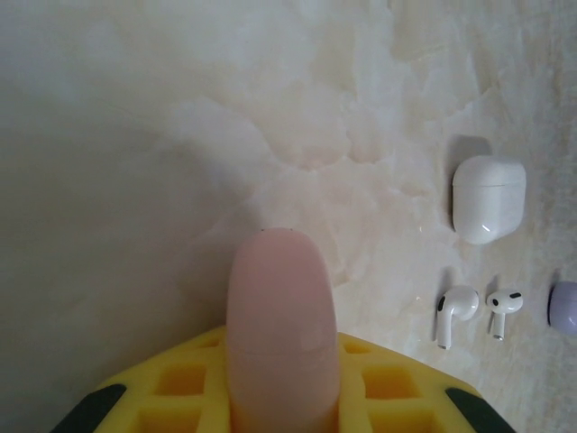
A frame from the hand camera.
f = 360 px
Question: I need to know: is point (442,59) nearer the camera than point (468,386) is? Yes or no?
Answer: No

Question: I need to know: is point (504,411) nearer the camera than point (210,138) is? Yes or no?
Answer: No

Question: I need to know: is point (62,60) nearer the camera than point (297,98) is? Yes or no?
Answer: Yes

